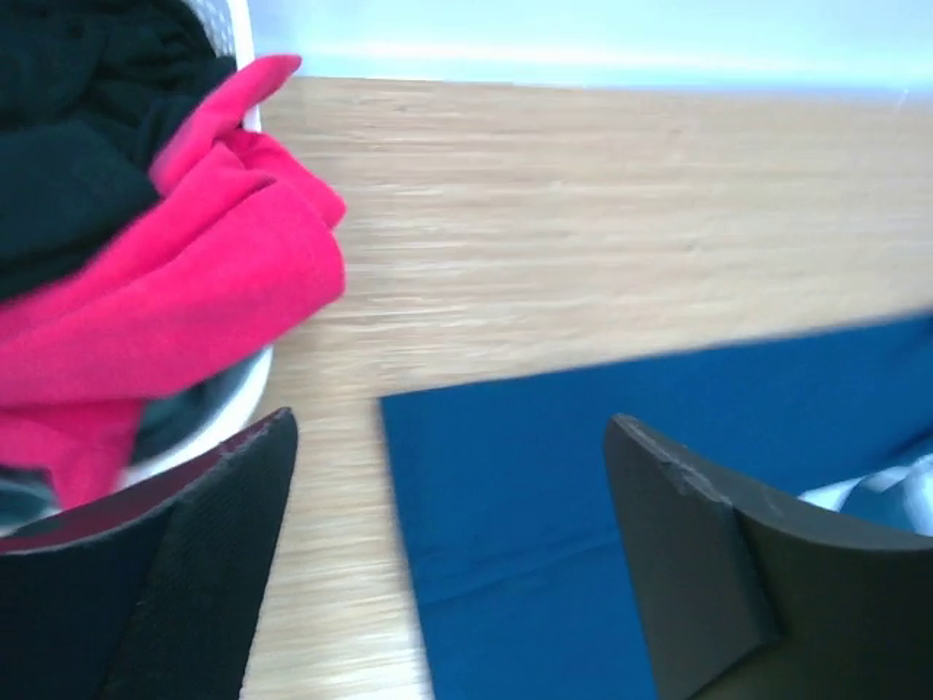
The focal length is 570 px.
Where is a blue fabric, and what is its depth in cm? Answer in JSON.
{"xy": [516, 560], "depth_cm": 33.8}
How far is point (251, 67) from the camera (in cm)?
28.0
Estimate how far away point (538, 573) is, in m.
0.34
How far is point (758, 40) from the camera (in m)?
0.52
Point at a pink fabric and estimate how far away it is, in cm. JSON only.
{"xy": [235, 258], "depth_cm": 23.4}
